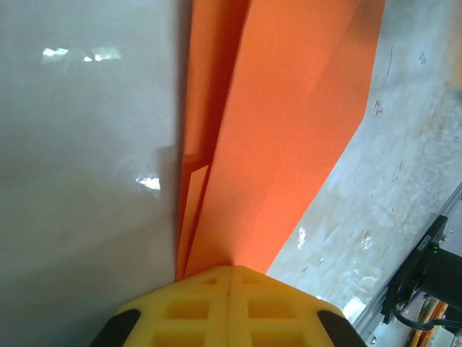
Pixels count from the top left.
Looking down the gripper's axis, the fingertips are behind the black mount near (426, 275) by nineteen centimetres.
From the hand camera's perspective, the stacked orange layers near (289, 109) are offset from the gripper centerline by five centimetres up.
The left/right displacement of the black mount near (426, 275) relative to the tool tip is twenty-four centimetres to the right.
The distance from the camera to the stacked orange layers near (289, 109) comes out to eight centimetres.
